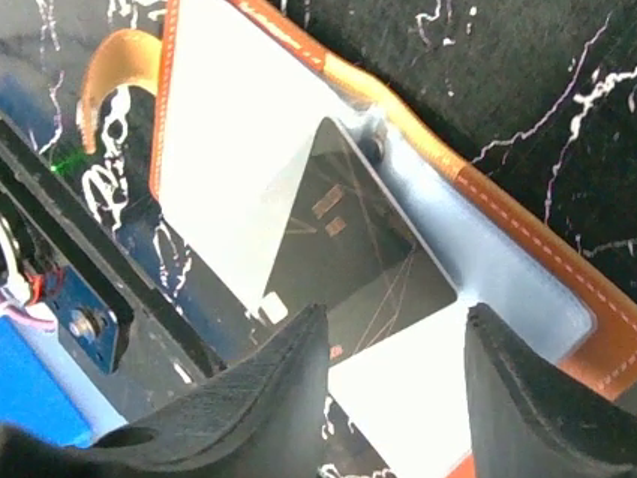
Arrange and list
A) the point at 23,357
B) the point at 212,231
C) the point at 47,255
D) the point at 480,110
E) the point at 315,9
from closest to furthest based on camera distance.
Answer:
the point at 480,110
the point at 315,9
the point at 212,231
the point at 47,255
the point at 23,357

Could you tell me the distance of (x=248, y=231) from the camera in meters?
0.202

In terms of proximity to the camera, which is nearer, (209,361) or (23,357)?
(209,361)

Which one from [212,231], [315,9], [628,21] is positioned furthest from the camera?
[212,231]

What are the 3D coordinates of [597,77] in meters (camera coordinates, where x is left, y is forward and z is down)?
(-0.053, 0.117, -0.031)

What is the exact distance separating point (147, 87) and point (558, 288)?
0.497 feet

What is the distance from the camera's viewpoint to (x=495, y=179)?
144 millimetres

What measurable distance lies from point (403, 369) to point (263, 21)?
3.85 inches

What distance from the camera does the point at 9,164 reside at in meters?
0.363

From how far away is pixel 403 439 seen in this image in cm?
19.2

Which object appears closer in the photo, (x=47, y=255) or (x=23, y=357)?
(x=47, y=255)

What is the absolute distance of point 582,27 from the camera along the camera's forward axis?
0.115 m

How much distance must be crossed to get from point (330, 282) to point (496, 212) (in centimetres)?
6.0

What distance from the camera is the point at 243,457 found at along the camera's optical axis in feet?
0.275

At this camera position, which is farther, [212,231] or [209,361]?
[209,361]

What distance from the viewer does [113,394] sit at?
409 mm

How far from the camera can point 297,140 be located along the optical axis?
16.7 cm

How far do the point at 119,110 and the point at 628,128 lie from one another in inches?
7.39

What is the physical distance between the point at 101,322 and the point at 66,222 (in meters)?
0.054

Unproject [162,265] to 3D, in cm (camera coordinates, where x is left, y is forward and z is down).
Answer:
(6.4, 28.2, 1.1)

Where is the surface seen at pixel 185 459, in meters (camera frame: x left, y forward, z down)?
(0.013, 0.067, 0.022)

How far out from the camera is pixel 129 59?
21.2cm

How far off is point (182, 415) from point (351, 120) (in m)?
0.086
